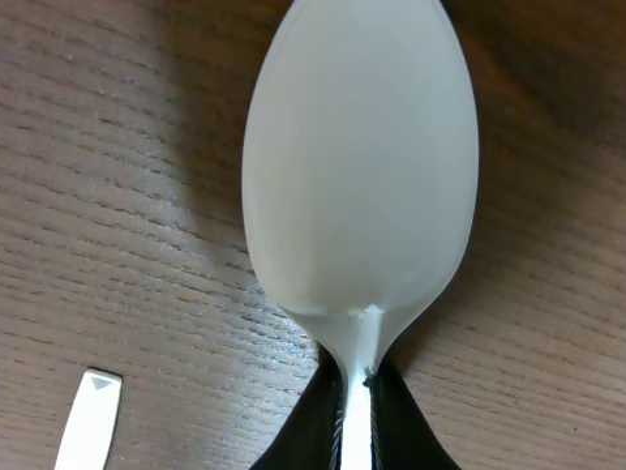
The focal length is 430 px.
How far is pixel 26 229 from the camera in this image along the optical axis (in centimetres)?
7.8

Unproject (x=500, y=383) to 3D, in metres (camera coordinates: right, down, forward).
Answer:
(0.042, 0.034, 0.092)

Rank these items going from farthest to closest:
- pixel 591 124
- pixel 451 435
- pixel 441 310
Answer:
pixel 451 435 → pixel 441 310 → pixel 591 124

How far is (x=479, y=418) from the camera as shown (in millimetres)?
100

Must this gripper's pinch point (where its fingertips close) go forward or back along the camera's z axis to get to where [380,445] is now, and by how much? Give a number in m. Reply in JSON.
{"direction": "back", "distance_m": 0.035}

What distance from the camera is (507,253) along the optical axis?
0.240ft

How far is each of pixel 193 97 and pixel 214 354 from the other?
5.5 cm

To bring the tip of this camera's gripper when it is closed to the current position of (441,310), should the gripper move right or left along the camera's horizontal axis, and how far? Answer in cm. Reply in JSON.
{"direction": "right", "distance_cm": 1.8}

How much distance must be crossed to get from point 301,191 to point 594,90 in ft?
0.149

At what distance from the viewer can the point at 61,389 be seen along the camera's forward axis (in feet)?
0.338

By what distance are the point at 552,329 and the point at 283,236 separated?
0.058m

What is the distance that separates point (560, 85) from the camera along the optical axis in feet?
0.187

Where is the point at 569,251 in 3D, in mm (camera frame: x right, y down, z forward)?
(46, 3, 72)

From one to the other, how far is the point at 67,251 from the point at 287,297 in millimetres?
40

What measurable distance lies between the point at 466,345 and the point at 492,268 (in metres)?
0.021

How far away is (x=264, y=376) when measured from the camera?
96 millimetres

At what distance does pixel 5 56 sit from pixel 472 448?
0.125m

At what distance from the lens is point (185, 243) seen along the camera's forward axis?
77 mm

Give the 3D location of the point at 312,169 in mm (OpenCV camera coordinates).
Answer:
(0, -10, 65)

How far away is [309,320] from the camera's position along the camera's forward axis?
0.081 metres

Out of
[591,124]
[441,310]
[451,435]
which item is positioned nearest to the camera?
[591,124]

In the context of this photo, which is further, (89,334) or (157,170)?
(89,334)

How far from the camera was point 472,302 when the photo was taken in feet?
0.263

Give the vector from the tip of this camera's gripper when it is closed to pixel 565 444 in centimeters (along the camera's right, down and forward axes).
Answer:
(5.8, 2.1, 0.9)

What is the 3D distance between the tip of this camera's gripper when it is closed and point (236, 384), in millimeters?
25

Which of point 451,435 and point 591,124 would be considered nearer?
point 591,124
